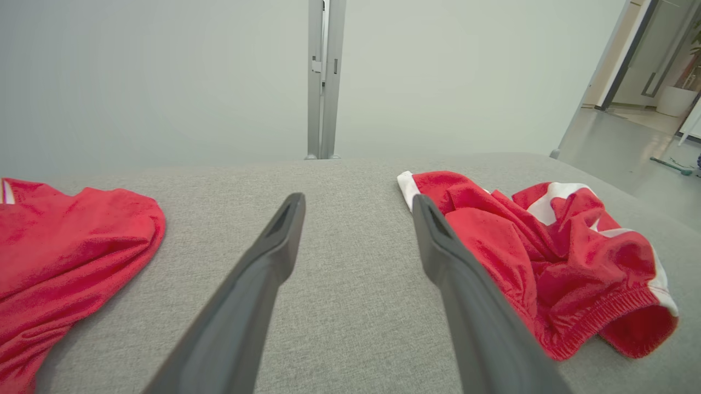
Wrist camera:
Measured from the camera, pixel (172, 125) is 0.639 m away.
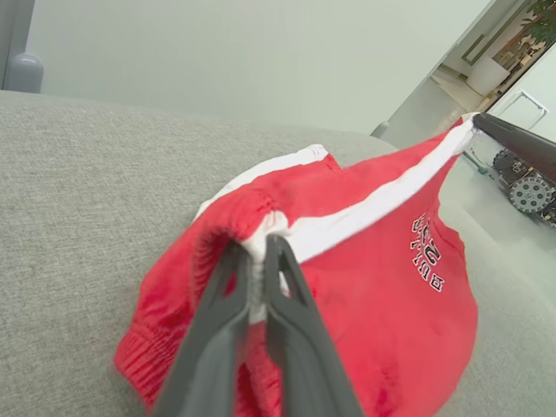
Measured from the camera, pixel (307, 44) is 0.755 m away.
